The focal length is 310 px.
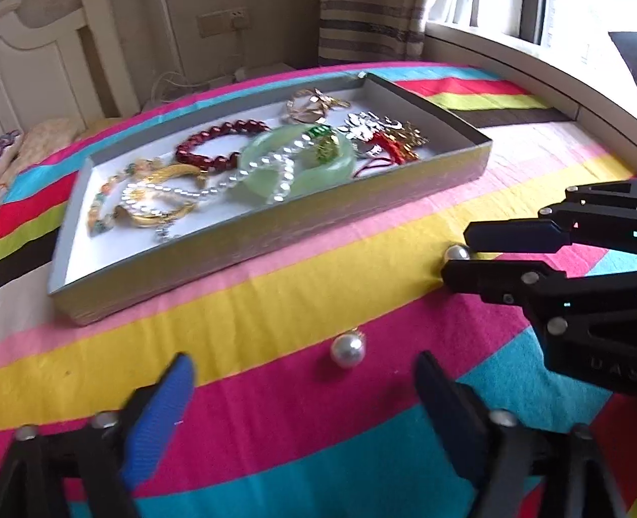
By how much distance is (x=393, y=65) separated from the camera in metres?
0.421

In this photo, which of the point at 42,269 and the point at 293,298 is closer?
the point at 293,298

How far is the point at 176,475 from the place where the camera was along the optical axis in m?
0.093

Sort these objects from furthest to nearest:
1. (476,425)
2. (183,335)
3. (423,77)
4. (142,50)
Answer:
(142,50), (423,77), (183,335), (476,425)

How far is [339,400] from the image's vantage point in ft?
0.377

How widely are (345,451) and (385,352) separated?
0.046m

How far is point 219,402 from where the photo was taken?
0.115m

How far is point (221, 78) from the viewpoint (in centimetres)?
87.7

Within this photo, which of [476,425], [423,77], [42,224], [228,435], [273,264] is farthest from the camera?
[423,77]

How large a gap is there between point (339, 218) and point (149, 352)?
12.2 centimetres

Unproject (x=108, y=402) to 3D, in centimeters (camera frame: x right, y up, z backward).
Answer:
(-9.9, -6.7, -11.1)

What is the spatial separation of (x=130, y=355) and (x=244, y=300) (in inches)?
2.58

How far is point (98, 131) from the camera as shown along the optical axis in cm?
71.6

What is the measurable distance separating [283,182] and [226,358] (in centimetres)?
9.4

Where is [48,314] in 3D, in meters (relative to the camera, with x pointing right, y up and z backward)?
(-0.176, -0.034, -0.144)

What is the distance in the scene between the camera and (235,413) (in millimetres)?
112

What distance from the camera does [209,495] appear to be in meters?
0.089

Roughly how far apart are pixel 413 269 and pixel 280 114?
0.209 m

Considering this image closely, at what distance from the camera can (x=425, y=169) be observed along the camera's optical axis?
17.2cm

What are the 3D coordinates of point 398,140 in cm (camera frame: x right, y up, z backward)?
(6.4, 9.4, -23.0)

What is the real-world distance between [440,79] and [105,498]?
1.685ft

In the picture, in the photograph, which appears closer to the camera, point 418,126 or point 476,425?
point 476,425

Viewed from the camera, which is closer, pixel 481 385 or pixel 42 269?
pixel 481 385
